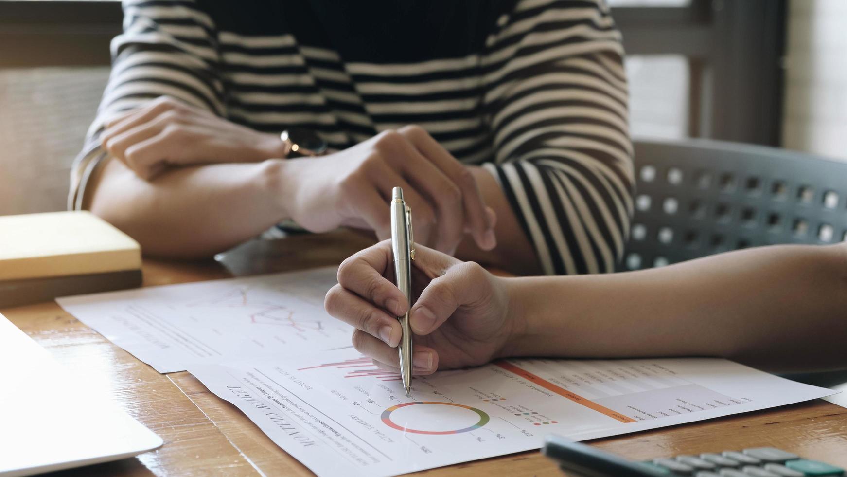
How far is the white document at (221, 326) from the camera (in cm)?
128.0
